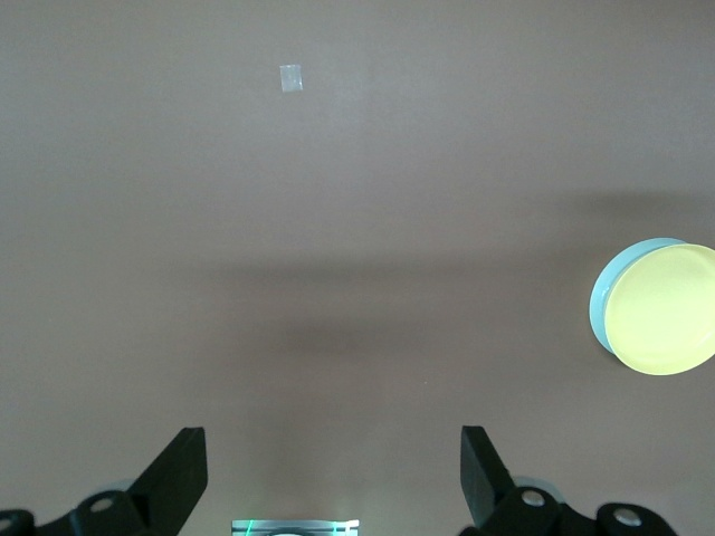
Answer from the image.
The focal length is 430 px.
Query: Give a pixel on a yellow plate, and its distance along the optical axis in cm. Write skip for anything that's not in the picture.
Result: [668, 310], 59.8 cm
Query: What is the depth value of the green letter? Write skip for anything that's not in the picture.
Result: skip
